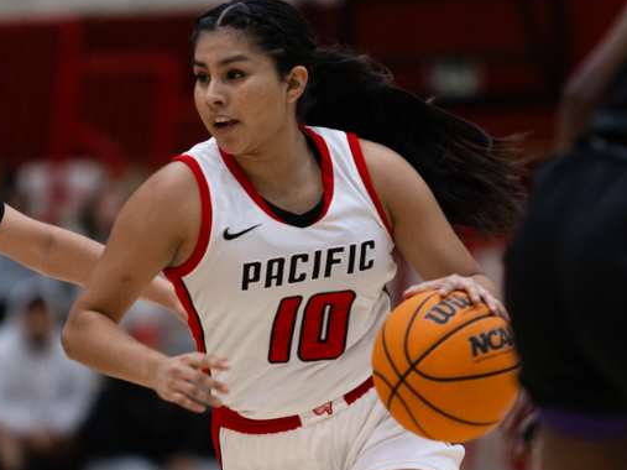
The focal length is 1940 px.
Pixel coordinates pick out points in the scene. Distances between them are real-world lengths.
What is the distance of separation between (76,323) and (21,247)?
0.92 meters

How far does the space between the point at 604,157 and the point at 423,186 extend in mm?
2786

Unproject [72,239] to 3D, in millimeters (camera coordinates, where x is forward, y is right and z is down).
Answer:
(6939, -864, 16)

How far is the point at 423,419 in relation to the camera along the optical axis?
19.2 feet

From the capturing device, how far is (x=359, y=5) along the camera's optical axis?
16307 millimetres

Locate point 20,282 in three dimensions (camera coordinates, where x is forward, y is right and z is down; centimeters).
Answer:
(1571, -238, 39)

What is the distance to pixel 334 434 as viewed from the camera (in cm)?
658

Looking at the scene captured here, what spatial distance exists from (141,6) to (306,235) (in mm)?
14213

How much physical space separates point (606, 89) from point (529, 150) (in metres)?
11.8

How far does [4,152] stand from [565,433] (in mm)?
13742

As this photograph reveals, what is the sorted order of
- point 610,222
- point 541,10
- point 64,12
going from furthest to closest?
1. point 64,12
2. point 541,10
3. point 610,222

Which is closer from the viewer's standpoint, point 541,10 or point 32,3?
point 541,10

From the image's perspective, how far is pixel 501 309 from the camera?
236 inches

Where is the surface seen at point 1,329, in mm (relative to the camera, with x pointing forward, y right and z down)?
(14828, -2389, 725)

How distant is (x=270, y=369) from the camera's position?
658 centimetres

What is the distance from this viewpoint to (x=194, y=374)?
5.22 m

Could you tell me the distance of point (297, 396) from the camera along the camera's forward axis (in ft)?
21.5

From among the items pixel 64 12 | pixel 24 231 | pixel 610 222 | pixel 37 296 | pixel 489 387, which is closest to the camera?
pixel 610 222

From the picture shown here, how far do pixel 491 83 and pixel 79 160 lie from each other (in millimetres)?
3791

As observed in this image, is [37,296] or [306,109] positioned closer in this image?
[306,109]

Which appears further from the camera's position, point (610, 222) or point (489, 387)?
point (489, 387)

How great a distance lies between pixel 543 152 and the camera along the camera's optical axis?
1574cm

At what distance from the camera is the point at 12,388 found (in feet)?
46.9
